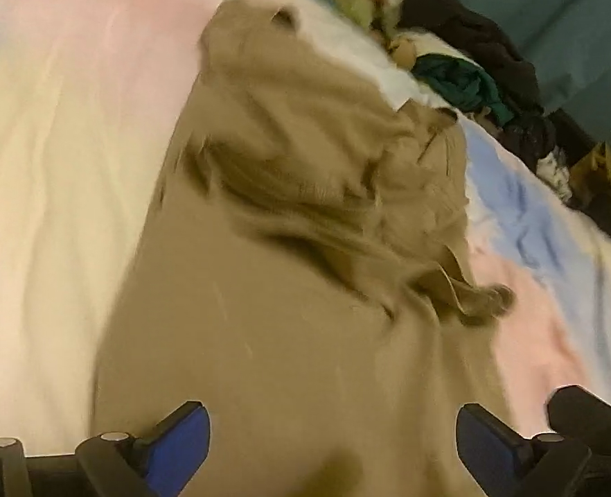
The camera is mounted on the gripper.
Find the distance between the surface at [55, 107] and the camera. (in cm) 25.1cm
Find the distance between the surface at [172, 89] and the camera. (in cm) 32.5cm
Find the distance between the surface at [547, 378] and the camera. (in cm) 37.9cm
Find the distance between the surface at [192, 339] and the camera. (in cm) 22.3cm
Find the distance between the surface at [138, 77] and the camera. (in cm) 31.2cm
